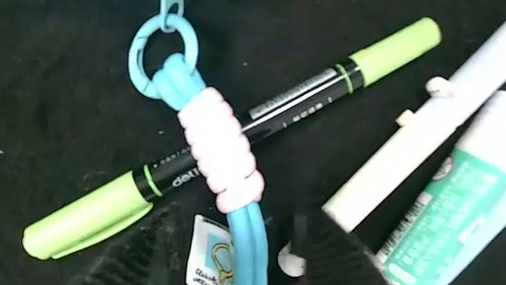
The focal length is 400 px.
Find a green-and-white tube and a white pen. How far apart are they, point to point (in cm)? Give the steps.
Green-and-white tube: pixel (453, 222), depth: about 13.0 cm
White pen: pixel (399, 155), depth: about 12.6 cm
Offset across the image: about 2.9 cm
Depth offset = 13.0 - 12.6 = 0.4 cm
Total distance = sqrt(offset across the image^2 + depth offset^2) = sqrt(2.9^2 + 0.4^2) = 2.9 cm
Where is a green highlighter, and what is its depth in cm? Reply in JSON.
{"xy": [89, 217], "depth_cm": 12.4}
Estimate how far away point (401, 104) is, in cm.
13.1
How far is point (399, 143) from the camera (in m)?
0.127
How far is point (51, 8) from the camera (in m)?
0.114
